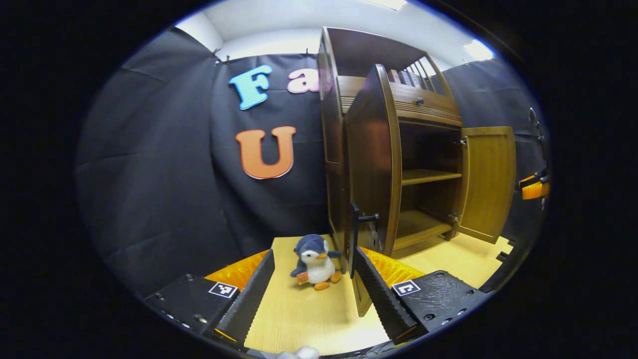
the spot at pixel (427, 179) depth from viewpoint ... 43.1 cm
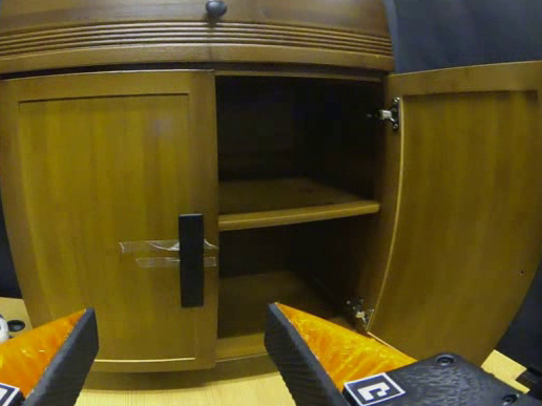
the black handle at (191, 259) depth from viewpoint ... 38.6 cm
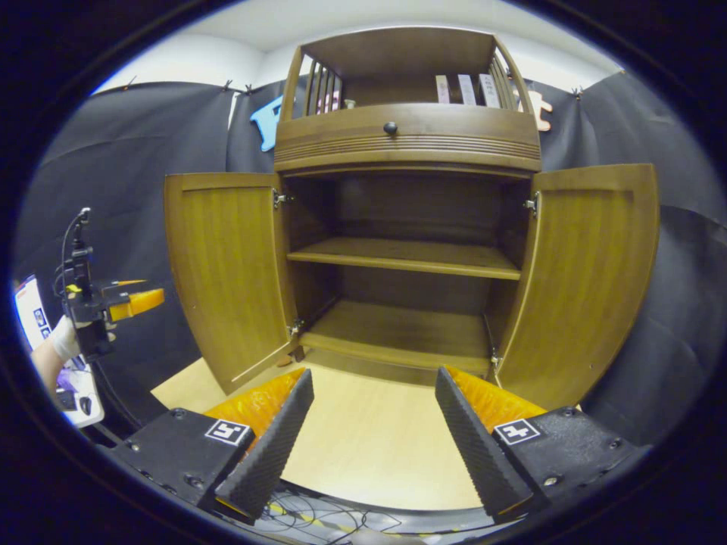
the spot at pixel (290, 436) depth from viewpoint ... 8.8 cm
